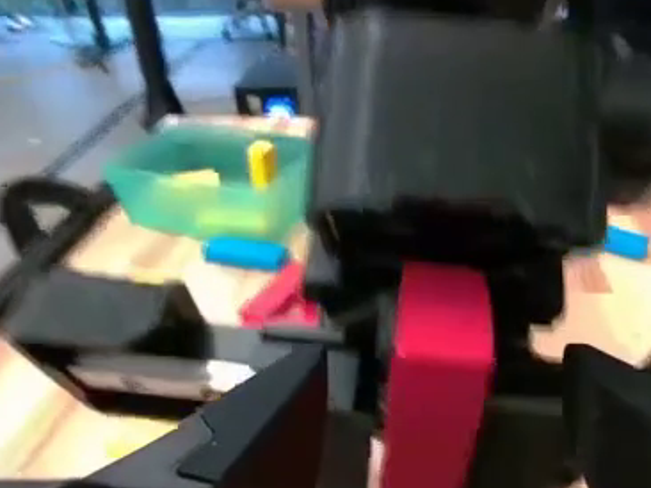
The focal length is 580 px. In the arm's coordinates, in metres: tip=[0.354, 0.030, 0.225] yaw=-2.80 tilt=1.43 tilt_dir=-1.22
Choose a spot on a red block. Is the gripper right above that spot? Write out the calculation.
Red block: at (440, 371)
Where the gripper would land: (450, 371)
Error right in the image ≈ -0.003 m
Error up in the image ≈ -0.019 m
Image right, in the arm's axes = (cos(yaw), sin(yaw)) = (cos(-2.80), sin(-2.80)) = (-0.942, -0.335)
Image up, in the arm's axes = (-sin(yaw), cos(yaw)) = (0.335, -0.942)
Move = error right × image right + error up × image up = -0.003 × (-0.942, -0.335) + (-0.019) × (0.335, -0.942) = (-0.004, 0.019) m
Target = tip + move = (0.354, 0.030) + (-0.004, 0.019) = (0.350, 0.049) m
Length of the move = √((-0.004)² + 0.019²) = 0.019 m
Lined up (within 0.02 m)? 0.019 < 0.02, so yes
